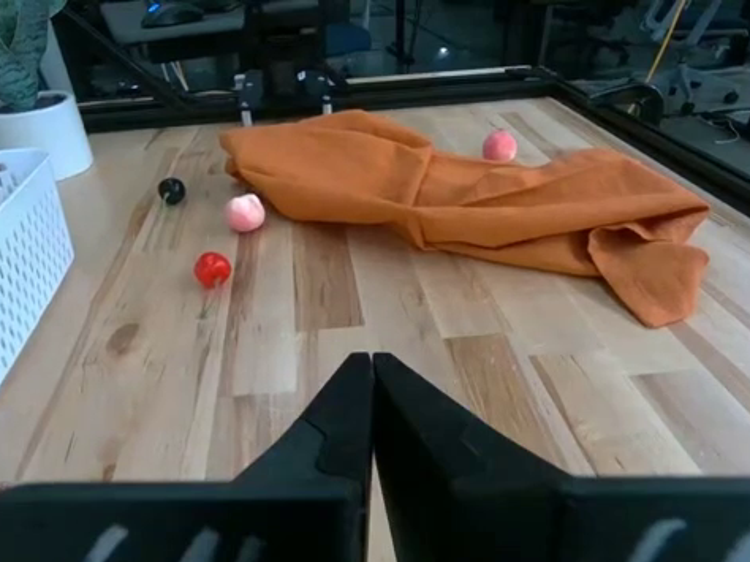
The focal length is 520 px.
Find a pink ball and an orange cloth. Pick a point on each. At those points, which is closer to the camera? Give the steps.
Pink ball: at (246, 211), depth ≈ 42.6 cm
Orange cloth: at (590, 216), depth ≈ 34.7 cm
Comparison: 34.7 < 42.6
Closer: orange cloth
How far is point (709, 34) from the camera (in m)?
3.60
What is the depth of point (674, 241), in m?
0.34
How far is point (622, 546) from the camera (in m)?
0.04
